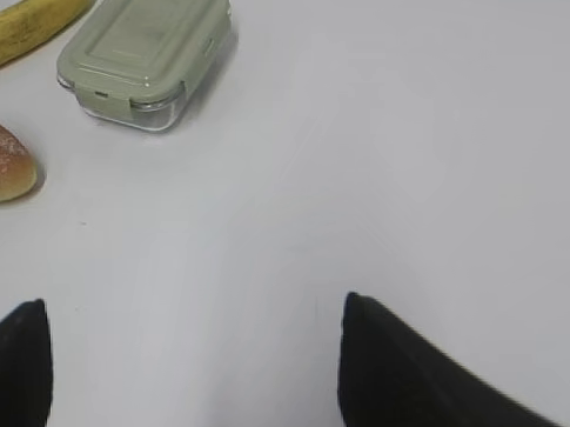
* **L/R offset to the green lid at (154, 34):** left 0.9 in
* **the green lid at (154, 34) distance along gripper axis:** 14.0 in
